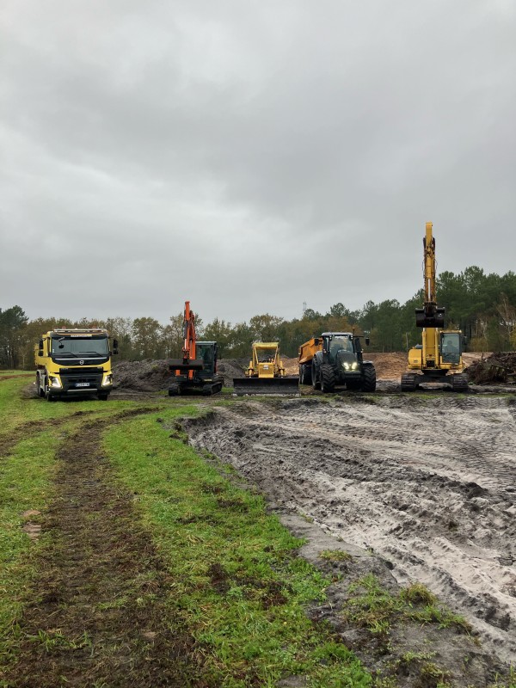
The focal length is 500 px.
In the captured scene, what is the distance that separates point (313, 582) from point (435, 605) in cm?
94

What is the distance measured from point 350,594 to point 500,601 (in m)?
1.12

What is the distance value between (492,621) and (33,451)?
8738 millimetres

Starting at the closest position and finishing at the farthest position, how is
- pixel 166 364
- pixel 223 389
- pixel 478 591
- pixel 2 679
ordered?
1. pixel 2 679
2. pixel 478 591
3. pixel 223 389
4. pixel 166 364

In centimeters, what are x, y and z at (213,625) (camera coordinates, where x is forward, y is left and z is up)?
(345, 31, -196)

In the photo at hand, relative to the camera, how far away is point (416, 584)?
3963 millimetres

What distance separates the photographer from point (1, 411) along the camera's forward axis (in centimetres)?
1722

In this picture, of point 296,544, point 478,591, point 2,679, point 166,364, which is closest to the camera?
point 2,679

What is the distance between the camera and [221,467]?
27.7 ft

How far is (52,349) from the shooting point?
20.2 meters

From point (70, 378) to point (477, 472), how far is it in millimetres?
16816

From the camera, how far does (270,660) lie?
3.09 m

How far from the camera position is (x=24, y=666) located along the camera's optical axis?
3.06 metres

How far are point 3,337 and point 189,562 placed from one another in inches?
3344

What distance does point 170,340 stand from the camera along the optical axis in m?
69.9

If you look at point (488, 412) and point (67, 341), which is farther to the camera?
point (67, 341)

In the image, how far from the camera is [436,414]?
594 inches

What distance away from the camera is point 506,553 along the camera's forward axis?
4.69 meters

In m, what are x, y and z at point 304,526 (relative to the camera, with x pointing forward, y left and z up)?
(5.37, -0.51, -1.98)

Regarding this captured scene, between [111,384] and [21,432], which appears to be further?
[111,384]

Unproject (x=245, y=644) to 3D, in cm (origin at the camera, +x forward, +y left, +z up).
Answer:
(324, 8, -196)

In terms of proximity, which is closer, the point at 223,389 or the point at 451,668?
the point at 451,668

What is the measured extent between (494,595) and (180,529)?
3.03m
